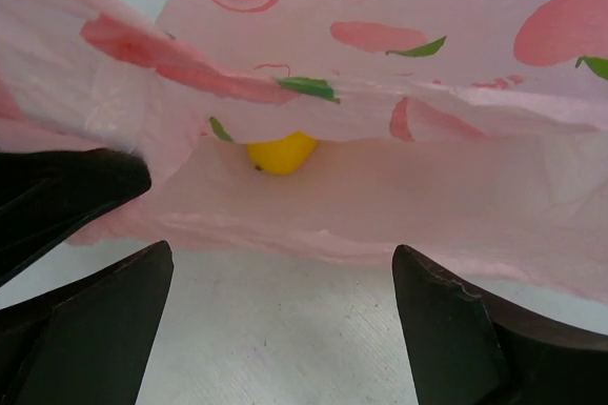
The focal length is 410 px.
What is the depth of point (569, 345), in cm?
6.2
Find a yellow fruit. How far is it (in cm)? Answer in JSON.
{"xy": [282, 156], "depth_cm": 34.4}
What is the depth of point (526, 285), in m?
0.349
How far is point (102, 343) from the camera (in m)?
0.098
